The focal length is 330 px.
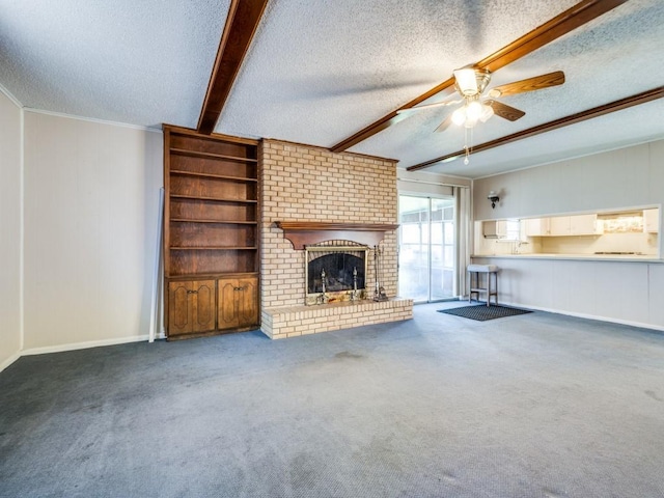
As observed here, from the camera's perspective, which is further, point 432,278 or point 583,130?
point 432,278

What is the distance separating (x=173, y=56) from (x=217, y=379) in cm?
262

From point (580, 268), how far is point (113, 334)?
6.77 meters

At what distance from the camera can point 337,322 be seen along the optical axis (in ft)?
14.6

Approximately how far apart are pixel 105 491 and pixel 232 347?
84.8 inches

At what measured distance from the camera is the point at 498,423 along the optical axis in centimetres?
213

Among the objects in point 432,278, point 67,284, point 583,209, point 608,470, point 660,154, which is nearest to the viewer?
point 608,470

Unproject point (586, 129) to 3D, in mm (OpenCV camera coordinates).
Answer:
(3160, -1487, 4074)

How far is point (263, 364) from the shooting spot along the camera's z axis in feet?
10.4

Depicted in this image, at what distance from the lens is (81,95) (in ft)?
10.4

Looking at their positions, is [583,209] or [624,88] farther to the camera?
[583,209]

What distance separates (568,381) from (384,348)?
5.44ft

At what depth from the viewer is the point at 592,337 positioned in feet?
13.3

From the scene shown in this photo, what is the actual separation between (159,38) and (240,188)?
241 centimetres

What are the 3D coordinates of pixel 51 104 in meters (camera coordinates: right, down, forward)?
(-2.88, -1.48, 3.37)

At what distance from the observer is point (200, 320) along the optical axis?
410 cm

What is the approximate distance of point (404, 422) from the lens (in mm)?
2150

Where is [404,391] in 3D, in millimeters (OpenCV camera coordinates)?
(568, 1124, 2588)

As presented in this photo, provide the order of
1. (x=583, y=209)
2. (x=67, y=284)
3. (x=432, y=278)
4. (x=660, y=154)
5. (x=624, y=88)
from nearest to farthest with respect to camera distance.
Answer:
(x=624, y=88) → (x=67, y=284) → (x=660, y=154) → (x=583, y=209) → (x=432, y=278)

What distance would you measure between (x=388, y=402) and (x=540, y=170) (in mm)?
5376

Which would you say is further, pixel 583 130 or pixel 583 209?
pixel 583 209

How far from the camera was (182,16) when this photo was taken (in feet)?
6.81

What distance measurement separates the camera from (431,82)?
2891 mm
